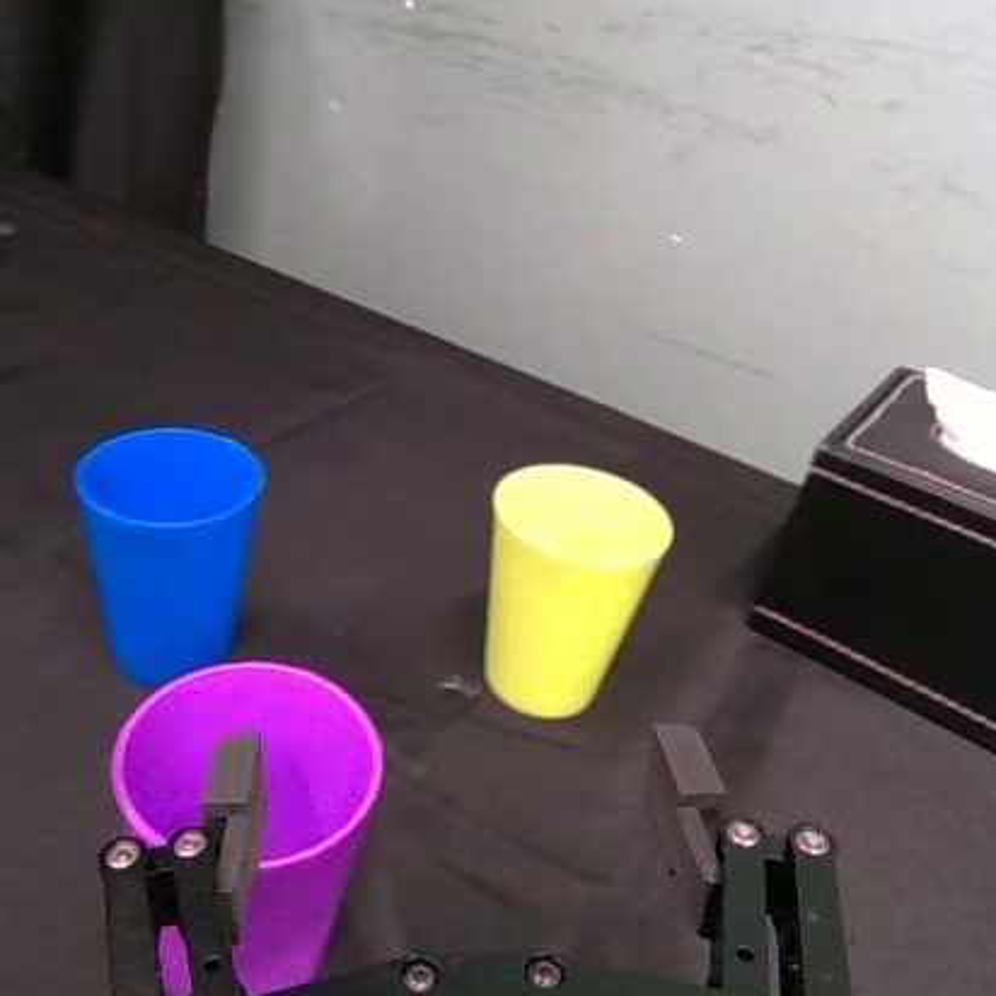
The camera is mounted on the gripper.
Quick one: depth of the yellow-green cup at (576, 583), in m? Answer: 0.320
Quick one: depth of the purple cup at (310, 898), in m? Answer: 0.221
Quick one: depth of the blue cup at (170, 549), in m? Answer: 0.313
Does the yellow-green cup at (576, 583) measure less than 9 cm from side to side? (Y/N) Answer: Y
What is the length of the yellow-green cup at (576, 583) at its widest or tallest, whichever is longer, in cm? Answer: 9.5
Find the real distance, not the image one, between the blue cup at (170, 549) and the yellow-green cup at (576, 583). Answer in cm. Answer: 13.5
